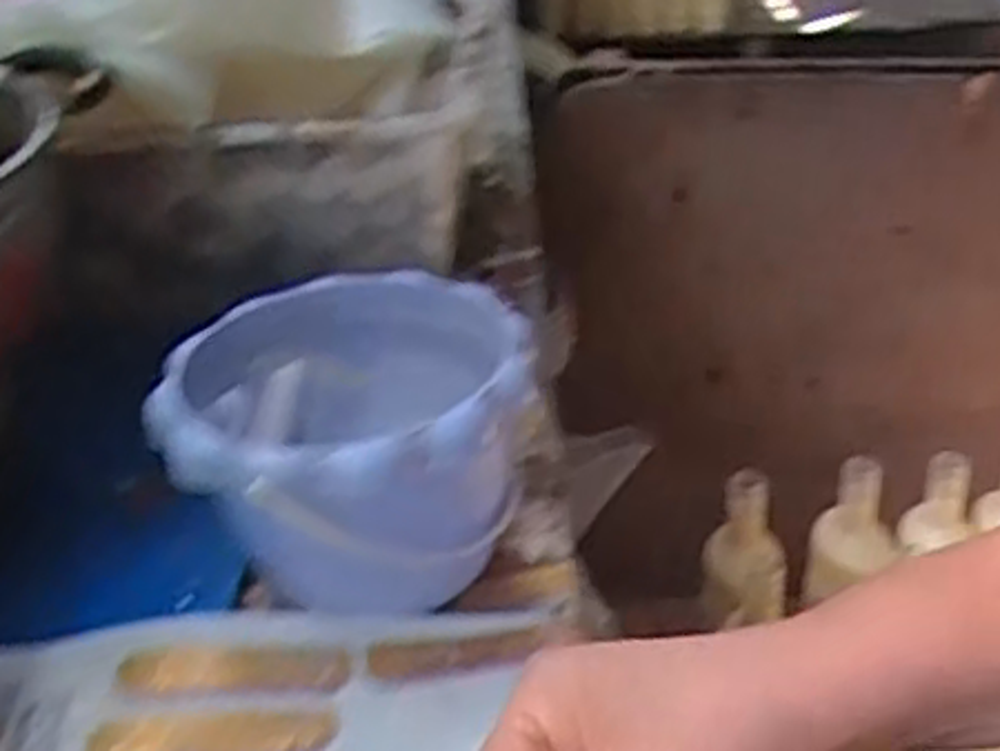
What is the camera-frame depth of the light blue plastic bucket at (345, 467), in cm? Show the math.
Edge pixels: (144, 401), (530, 401)
Physical span across the view ≈ 17.4 cm
Span in the image = 530 - 144 = 386 px
Focal length ≈ 1250 px
Distance from the camera = focal length · physical span / span in the image = 1250 · 17.4 / 386 = 56.3 cm
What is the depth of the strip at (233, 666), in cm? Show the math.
Edge pixels: (118, 671), (350, 666)
Physical span across the view ≈ 9.7 cm
Span in the image = √((350 - 118)² + (671 - 666)²) = 232 px
Distance from the camera = focal length · physical span / span in the image = 1250 · 9.7 / 232 = 52.3 cm
